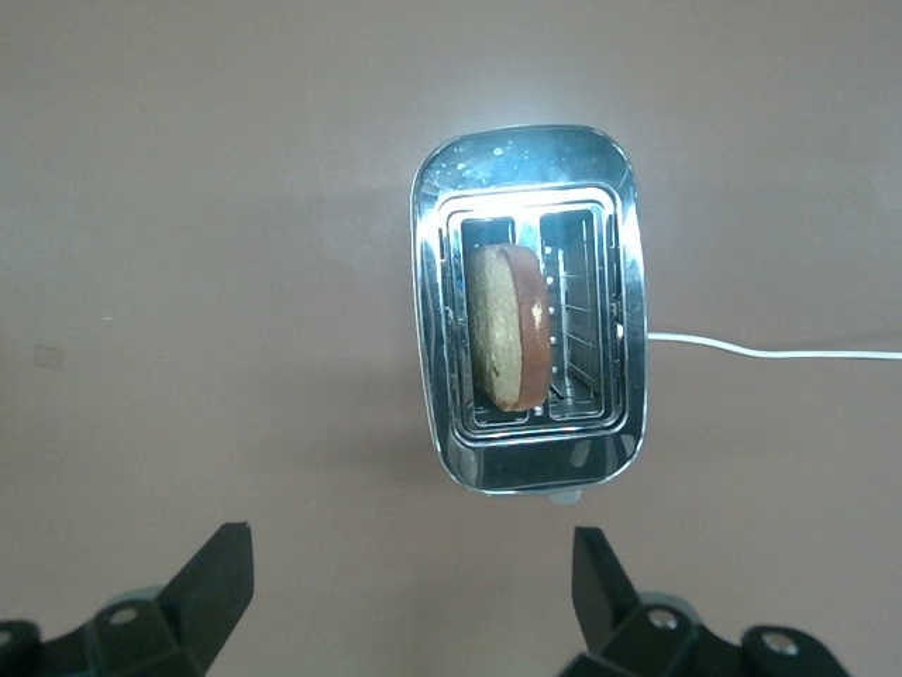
**Question:** Find the left/right offset of the toaster near (541, 460) relative to the tips of the gripper.
1: 73 millimeters left 2: 73 millimeters right
**Answer:** 2

**Question:** lateral offset of the bread near (508, 325) from the gripper fingers?
1: 45 millimeters left 2: 45 millimeters right
**Answer:** 2

**Question:** Looking at this photo, what's the depth of the toaster near (541, 460)?
1: 375 millimeters 2: 733 millimeters
**Answer:** 1

**Question:** How much further along its pointing direction must the tool tip go to reach the level of the bread near (508, 325)?
1: 175 millimeters 2: 795 millimeters 3: 373 millimeters 4: 1695 millimeters
**Answer:** 1

**Question:** In the wrist cam view, is the bread near (508, 325) up or down from where the gripper points, and by how much?
1: 49 millimeters up 2: 49 millimeters down
**Answer:** 1

